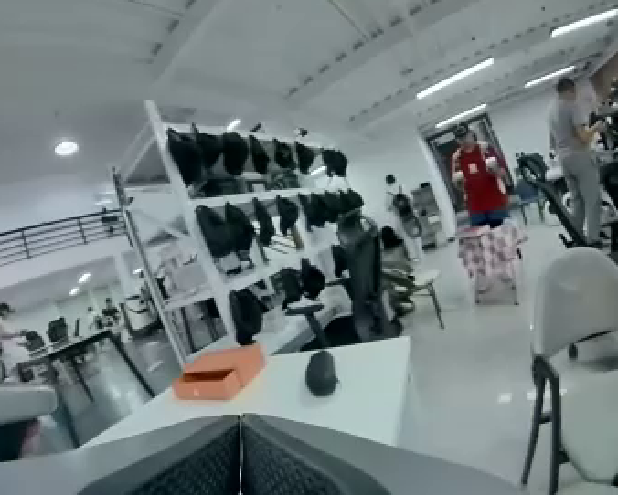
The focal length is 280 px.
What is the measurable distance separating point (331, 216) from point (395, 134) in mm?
3688

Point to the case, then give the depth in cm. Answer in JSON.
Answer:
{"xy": [320, 375], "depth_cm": 57.1}

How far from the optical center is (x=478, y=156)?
256.9 cm

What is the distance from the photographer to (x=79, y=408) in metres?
1.916

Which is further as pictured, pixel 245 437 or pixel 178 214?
pixel 178 214

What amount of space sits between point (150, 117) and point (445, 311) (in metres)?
2.728

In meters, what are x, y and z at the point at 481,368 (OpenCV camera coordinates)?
(1.101, 0.711, 1.552)

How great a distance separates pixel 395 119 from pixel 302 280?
4485mm

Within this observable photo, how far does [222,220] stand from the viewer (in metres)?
1.225

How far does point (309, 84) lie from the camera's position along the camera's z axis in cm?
322.3

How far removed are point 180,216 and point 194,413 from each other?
2.965ft

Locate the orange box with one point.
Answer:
(218, 375)

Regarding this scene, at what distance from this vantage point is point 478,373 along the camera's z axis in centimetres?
151.9

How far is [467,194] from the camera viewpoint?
2.676m

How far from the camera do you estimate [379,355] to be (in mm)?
680

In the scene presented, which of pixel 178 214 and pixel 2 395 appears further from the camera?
pixel 178 214

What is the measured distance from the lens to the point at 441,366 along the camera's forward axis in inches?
68.21

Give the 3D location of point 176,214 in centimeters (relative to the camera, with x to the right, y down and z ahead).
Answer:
(-62.4, -16.8, 121.9)

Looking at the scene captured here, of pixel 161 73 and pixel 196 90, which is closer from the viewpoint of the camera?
pixel 161 73
